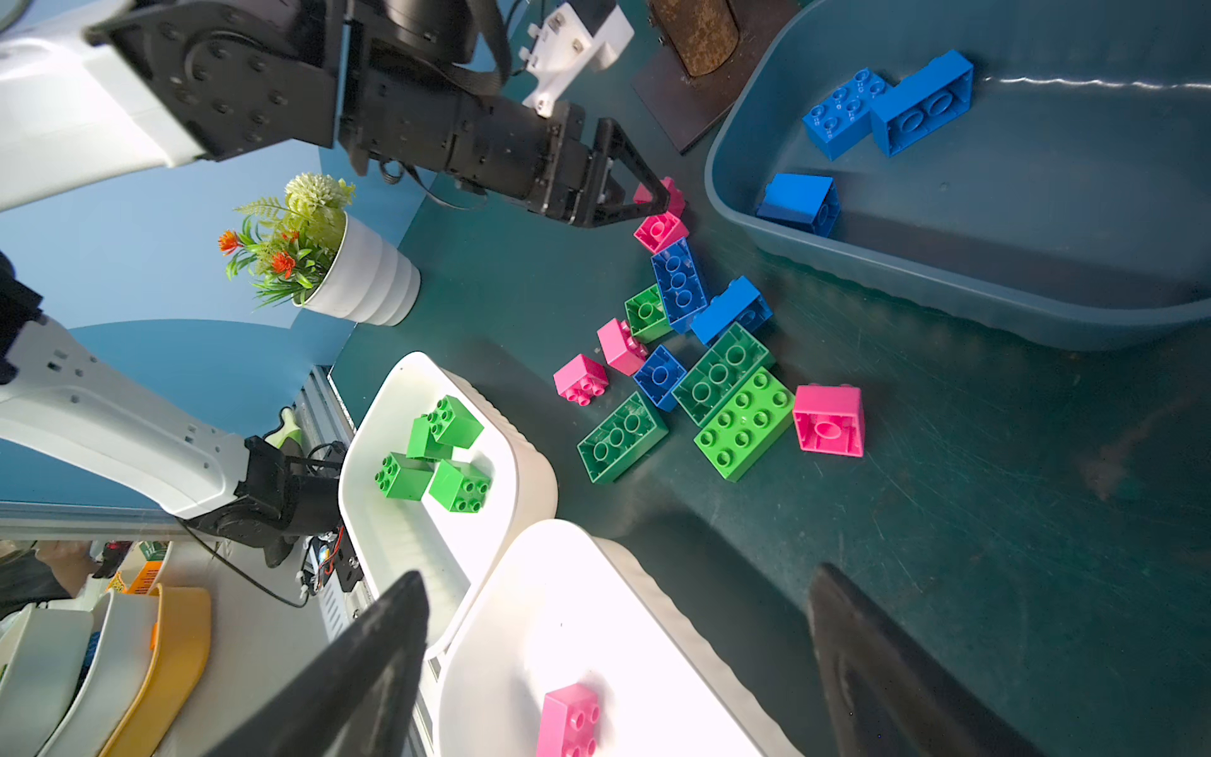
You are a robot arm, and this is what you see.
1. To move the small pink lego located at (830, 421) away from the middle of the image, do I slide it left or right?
right
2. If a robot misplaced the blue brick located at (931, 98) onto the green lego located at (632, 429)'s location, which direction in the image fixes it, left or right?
right
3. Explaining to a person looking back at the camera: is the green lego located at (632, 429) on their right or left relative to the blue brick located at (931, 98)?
right
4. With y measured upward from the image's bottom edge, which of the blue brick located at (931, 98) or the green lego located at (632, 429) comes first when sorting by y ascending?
the green lego
